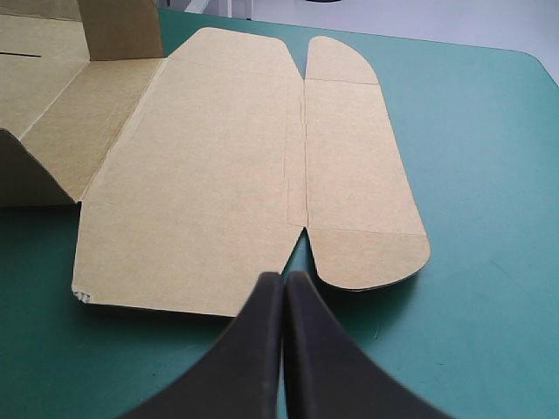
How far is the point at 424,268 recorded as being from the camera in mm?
340

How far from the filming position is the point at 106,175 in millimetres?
377

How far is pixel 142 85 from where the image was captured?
49.8cm

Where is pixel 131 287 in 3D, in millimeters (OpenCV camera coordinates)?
(-99, 66, 292)

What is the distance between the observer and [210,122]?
17.88 inches

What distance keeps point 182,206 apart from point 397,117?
0.28 meters

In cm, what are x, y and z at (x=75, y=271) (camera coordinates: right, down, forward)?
(-13.8, 5.6, 29.7)

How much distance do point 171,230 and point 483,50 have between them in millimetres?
585

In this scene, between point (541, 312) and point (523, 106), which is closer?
point (541, 312)

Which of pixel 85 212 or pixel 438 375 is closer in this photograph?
pixel 438 375

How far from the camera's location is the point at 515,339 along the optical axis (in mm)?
299

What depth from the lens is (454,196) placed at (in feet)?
1.34

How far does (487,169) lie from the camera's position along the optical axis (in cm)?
44.4

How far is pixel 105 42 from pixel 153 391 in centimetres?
41.3

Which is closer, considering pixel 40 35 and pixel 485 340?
pixel 485 340

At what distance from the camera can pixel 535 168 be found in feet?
1.49

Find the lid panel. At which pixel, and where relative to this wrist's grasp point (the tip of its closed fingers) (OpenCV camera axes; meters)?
(202,174), offset (-0.070, -0.046, 0.268)

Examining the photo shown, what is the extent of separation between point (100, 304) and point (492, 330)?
0.27m
